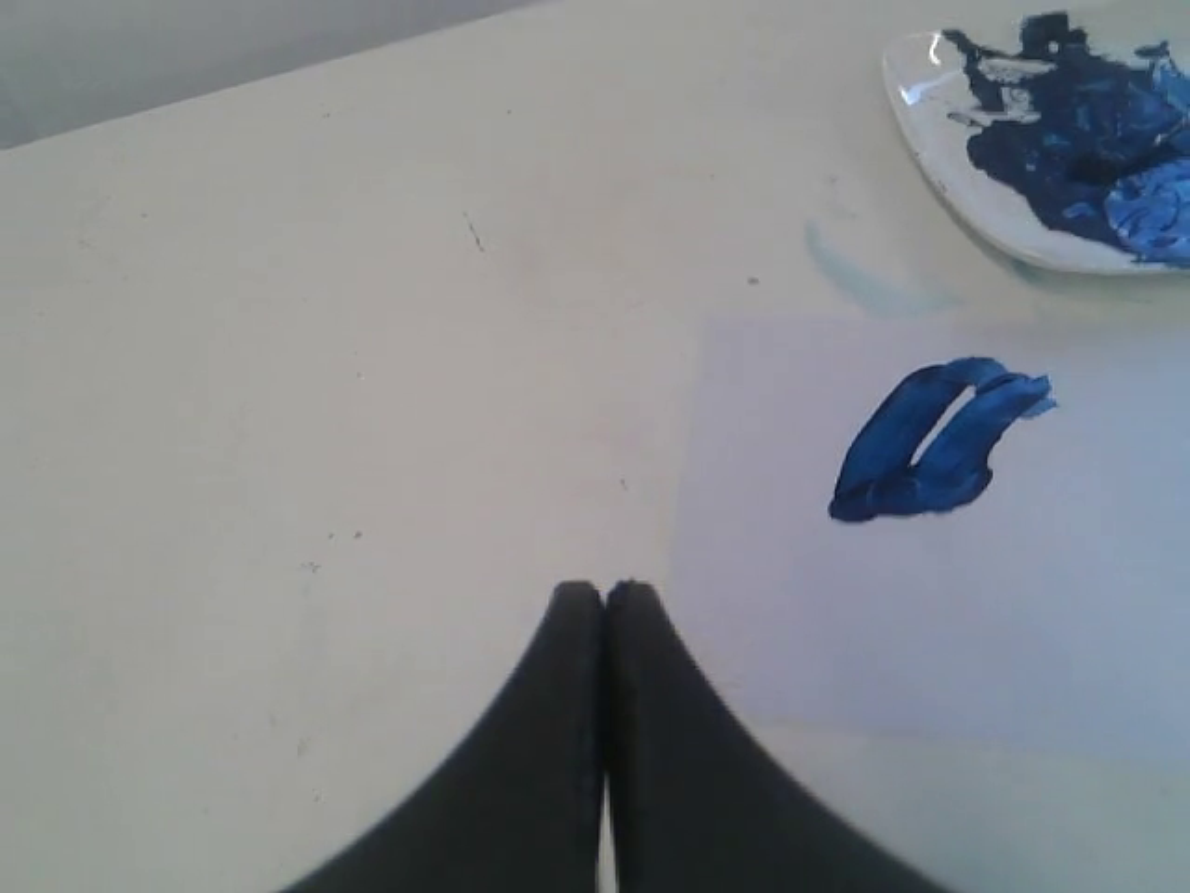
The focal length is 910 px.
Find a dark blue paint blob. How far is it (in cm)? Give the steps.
Pixel: (882, 482)
Endpoints: (883, 400), (986, 486)
Size in pixels = √((986 - 883)² + (486 - 400)²) = 134 px
Actual size ≈ 5.9 cm
Distance = focal length × actual size / size in pixels = 910 × 5.9 / 134 = 40.1 cm
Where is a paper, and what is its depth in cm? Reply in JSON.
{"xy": [1018, 618], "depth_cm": 34.9}
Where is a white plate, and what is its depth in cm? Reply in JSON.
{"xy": [1135, 213], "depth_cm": 47.8}
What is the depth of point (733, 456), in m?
0.42
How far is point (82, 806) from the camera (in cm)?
34.4
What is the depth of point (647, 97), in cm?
62.9
